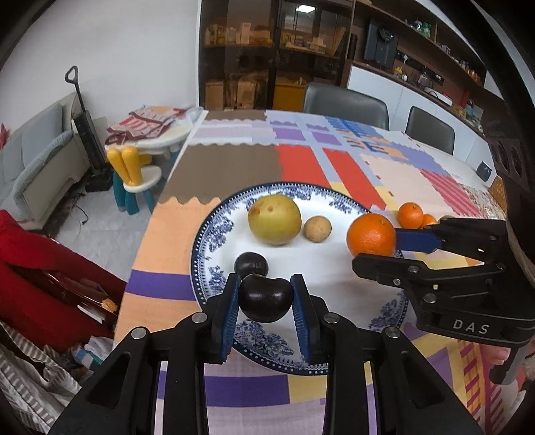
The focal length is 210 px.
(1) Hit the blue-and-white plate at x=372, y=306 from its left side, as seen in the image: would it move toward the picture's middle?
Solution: no
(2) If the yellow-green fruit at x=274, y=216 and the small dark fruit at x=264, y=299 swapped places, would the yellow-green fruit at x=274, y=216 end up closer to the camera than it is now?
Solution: yes
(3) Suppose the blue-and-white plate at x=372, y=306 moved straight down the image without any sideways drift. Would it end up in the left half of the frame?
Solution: no
